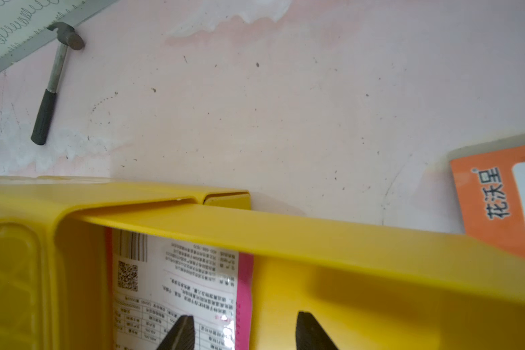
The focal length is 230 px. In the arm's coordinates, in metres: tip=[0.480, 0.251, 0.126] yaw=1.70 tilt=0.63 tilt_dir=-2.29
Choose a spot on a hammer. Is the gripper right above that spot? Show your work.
Hammer: at (70, 39)
Where the gripper would land: (297, 263)
Error right in the image ≈ -0.282 m
Error up in the image ≈ 0.233 m
Image right, in the arm's axes = (cos(yaw), sin(yaw)) = (cos(1.70), sin(1.70)) = (-0.129, 0.992)
Image up, in the arm's axes = (-sin(yaw), cos(yaw)) = (-0.992, -0.129)
Move = error right · image right + error up · image up = -0.282 · (-0.129, 0.992) + 0.233 · (-0.992, -0.129) = (-0.195, -0.310) m
New position = tip + move = (0.480, 0.251) + (-0.195, -0.310) = (0.285, -0.059) m
Length of the move = √((-0.195)² + (-0.310)²) = 0.366 m
Lined up (within 0.02 m)? 0.366 ≥ 0.02, so no
